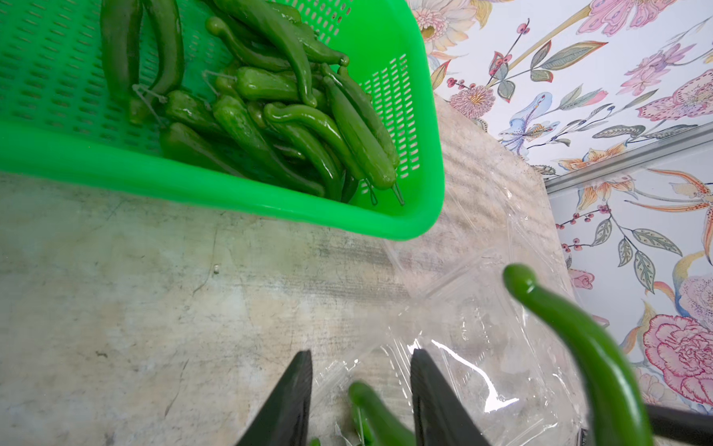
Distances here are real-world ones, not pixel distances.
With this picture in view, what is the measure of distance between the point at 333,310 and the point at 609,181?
2.777 feet

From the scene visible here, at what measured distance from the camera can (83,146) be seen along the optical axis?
9.4cm

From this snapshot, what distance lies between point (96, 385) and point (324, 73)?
23.7cm

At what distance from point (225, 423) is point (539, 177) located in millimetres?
848

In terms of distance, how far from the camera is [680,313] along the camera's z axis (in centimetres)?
56.6

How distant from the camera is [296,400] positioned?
7.5 cm

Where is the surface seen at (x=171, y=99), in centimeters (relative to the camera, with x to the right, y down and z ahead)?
(-11.7, -7.3, 17.1)

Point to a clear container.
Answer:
[494,379]

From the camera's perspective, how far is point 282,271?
228 mm

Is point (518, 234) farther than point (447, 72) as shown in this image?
Yes

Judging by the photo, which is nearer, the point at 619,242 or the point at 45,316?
the point at 45,316

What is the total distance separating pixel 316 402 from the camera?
8.57 inches

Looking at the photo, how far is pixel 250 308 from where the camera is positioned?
8.11 inches

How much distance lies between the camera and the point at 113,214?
0.171 m

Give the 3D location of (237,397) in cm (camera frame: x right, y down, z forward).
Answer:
(-8.0, 11.0, 18.8)

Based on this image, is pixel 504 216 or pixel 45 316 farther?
pixel 504 216

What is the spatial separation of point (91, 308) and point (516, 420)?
1.568 feet

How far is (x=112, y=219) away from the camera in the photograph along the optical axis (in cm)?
17.1
